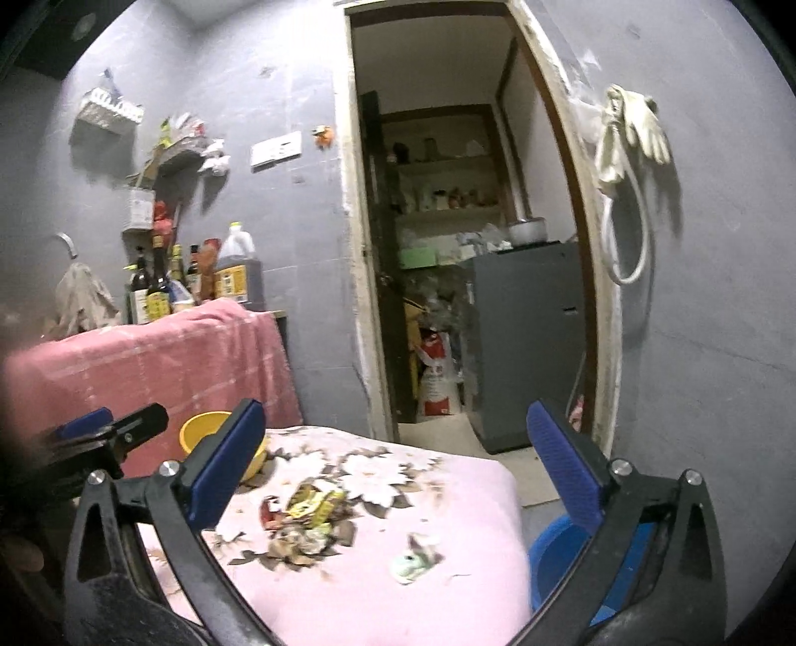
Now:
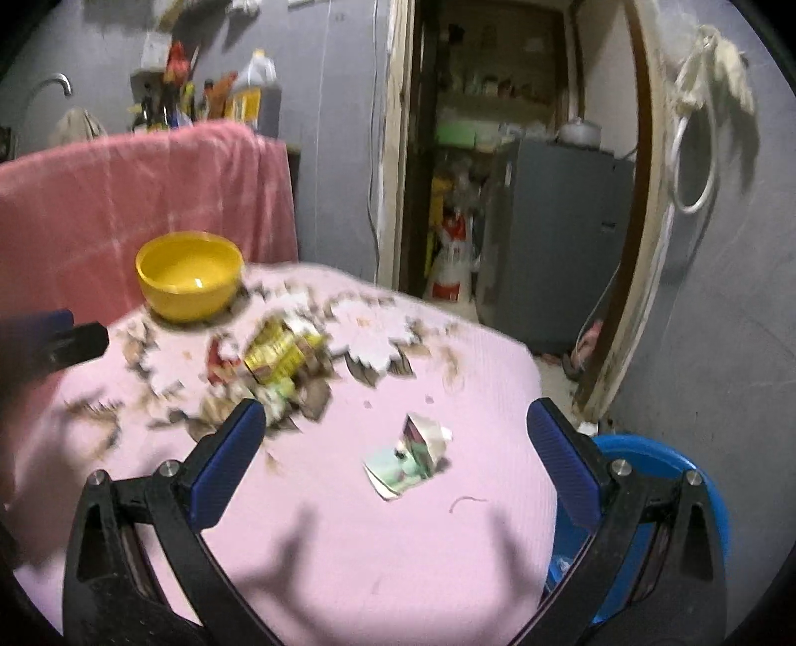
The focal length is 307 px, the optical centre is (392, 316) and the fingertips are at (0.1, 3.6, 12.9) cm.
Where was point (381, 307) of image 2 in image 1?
[379, 458]
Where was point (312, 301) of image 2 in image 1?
[327, 462]
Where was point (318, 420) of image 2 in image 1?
[350, 545]
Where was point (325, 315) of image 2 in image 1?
[339, 473]
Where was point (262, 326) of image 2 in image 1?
[298, 489]
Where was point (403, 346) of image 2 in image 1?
[400, 486]
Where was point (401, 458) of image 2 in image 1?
[411, 559]
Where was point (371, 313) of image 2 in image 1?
[373, 465]
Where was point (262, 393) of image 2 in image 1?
[309, 533]
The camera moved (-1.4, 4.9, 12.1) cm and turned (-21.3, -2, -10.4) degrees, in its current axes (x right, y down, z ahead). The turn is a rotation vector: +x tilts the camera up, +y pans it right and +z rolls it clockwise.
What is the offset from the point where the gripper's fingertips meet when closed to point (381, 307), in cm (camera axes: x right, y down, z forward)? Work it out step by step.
In image 1: (379, 458)
Lens distortion: too large to triangulate
Depth ≈ 34.4 cm
Right of the camera = (x - centre x) · depth / focal length = (381 - 392) · 34.4 / 307 = -1.2 cm
Down from the camera = (y - centre y) · depth / focal length = (307 - 316) · 34.4 / 307 = -1.0 cm
From the fingertips = (right, down, depth) - fingertips = (-1.2, -1.0, 34.4) - (0.1, 3.6, 12.9) = (-1.3, -4.6, 21.5) cm
Between the fingers? no
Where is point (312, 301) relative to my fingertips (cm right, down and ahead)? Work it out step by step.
In image 1: (327, 462)
Lens distortion: too large to triangulate
Depth ≈ 34.1 cm
Right of the camera ≈ -9.1 cm
Down from the camera ≈ -1.7 cm
From the fingertips = (right, down, depth) - fingertips = (-9.1, -1.7, 34.1) - (0.1, 3.6, 12.9) = (-9.2, -5.3, 21.2) cm
Between the fingers? no
